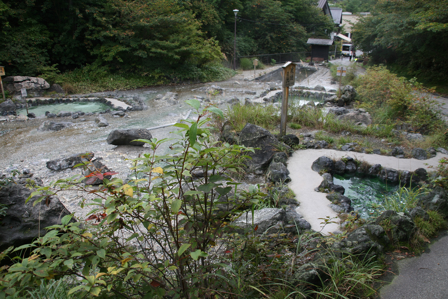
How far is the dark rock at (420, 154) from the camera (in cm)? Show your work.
Opposite edges: (411, 153), (427, 153)
Actual span ≈ 26.7 cm
Span in the image = 427 − 411 = 16 px
Focal length ≈ 270 px
Distance = focal length × actual span / span in the image = 270 × 26.7 / 16 = 450.6 cm
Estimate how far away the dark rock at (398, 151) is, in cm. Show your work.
Opposite edges: (391, 152), (404, 152)
Actual span ≈ 23.1 cm
Span in the image = 404 − 391 = 13 px
Distance = focal length × actual span / span in the image = 270 × 23.1 / 13 = 479.8 cm
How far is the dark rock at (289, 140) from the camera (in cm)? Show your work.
Opposite edges: (281, 139), (299, 139)
Actual span ≈ 33.0 cm
Span in the image = 299 − 281 = 18 px
Distance = focal length × actual span / span in the image = 270 × 33.0 / 18 = 495.0 cm
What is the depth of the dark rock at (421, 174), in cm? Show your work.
Opposite edges: (418, 168), (426, 179)
Actual span ≈ 21.4 cm
Span in the image = √((426 − 418)² + (179 − 168)²) = 14 px
Distance = focal length × actual span / span in the image = 270 × 21.4 / 14 = 412.7 cm
